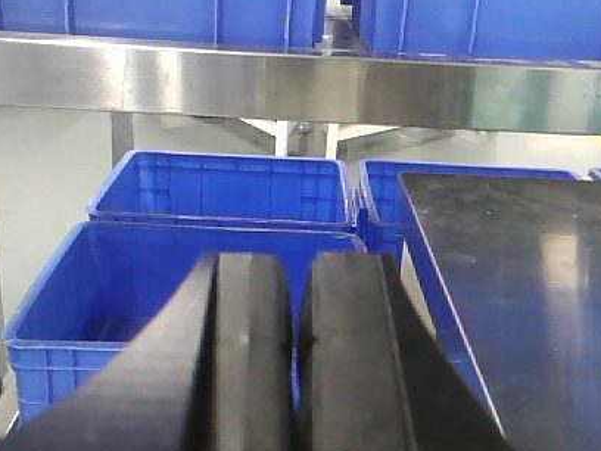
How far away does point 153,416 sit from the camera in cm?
7.6

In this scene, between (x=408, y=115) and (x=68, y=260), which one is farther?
(x=68, y=260)

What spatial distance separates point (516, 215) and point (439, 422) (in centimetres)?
52.6

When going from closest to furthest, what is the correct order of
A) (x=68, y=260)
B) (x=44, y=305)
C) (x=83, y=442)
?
(x=83, y=442) → (x=44, y=305) → (x=68, y=260)

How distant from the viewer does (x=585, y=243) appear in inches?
21.30

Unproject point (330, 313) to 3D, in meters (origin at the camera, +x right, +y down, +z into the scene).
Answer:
(0.004, 0.012, 0.100)

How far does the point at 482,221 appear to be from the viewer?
1.875ft

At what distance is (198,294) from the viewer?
106 mm

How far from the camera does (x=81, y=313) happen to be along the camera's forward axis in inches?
39.22

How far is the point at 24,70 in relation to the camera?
599 mm

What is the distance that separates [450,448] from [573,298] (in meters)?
0.42

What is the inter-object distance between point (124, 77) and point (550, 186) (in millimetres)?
380

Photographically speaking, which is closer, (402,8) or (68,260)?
(402,8)

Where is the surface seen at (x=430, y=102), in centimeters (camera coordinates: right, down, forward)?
(11.4, -10.7, 62.9)

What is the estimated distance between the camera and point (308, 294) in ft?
0.35

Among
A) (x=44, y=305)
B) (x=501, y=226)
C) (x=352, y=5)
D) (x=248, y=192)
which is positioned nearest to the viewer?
(x=501, y=226)

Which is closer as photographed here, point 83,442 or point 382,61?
point 83,442

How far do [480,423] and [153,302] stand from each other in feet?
3.39

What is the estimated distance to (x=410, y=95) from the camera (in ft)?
2.05

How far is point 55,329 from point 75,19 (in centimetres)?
42.3

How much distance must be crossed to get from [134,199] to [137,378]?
49.29 inches

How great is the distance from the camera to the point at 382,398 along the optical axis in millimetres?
86

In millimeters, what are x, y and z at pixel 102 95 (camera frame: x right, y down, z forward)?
(-170, -112, 611)
